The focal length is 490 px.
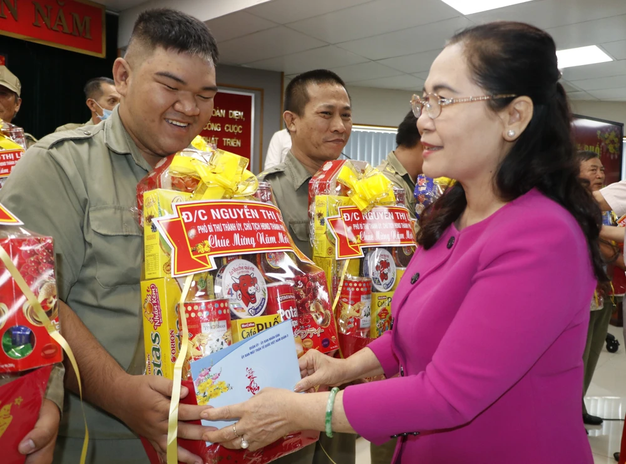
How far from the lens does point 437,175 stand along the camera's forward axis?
114cm

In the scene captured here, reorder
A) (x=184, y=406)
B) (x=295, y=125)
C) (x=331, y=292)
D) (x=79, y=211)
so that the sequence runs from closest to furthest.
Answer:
(x=184, y=406) → (x=79, y=211) → (x=331, y=292) → (x=295, y=125)

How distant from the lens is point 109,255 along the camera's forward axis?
119 cm

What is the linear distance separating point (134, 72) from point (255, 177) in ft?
1.52

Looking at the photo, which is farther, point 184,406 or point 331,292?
point 331,292

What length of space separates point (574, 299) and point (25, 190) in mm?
1182

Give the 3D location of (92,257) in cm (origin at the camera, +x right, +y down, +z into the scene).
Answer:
(-53, 6, 119)

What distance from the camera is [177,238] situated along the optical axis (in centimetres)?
99

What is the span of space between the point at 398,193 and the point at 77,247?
1029mm

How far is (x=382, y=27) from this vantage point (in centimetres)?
543

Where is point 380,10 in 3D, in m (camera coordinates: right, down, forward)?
(0.68, -2.22, 4.95)

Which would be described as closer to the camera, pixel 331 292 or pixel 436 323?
pixel 436 323

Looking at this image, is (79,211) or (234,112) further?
(234,112)

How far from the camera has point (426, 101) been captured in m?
1.12

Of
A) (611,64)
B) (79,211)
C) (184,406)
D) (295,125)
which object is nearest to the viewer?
(184,406)

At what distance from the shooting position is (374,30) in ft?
18.1

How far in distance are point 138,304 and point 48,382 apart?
0.35m

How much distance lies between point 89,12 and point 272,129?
2800 mm

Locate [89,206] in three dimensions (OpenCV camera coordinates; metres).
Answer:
(-0.54, -0.06, 1.20)

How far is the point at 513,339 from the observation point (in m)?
0.91

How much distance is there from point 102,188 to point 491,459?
3.57 feet

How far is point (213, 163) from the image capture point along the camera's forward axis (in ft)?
3.67

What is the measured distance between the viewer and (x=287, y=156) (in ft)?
7.34
